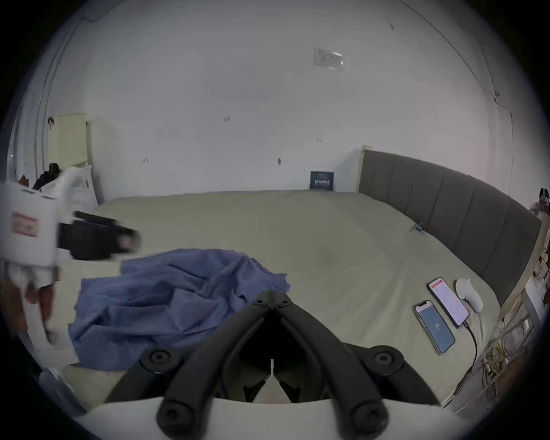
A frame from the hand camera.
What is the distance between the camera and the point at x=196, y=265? 31.2 cm
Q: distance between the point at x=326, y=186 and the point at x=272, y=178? 39.0 cm
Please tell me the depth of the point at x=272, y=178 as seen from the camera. 105.7 cm
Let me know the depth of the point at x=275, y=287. 30.4 cm
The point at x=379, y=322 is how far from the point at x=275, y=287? 22.4 cm
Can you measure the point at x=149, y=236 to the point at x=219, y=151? 68.6 cm
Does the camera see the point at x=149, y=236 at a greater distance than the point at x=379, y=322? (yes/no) yes
